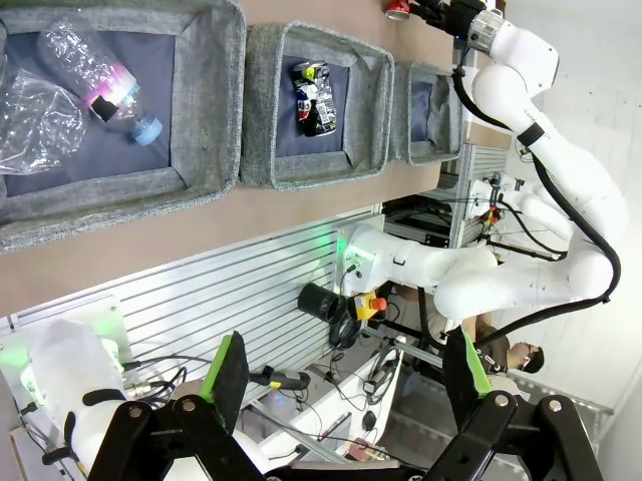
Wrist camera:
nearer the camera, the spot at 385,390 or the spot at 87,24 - the spot at 87,24
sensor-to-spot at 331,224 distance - 0.95 metres
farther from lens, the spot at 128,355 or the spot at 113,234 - the spot at 128,355
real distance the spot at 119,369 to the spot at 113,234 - 0.24 metres
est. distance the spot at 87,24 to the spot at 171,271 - 0.44 metres
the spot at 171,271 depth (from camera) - 0.60 metres
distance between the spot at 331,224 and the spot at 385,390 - 0.72 metres
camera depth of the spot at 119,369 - 0.48 metres
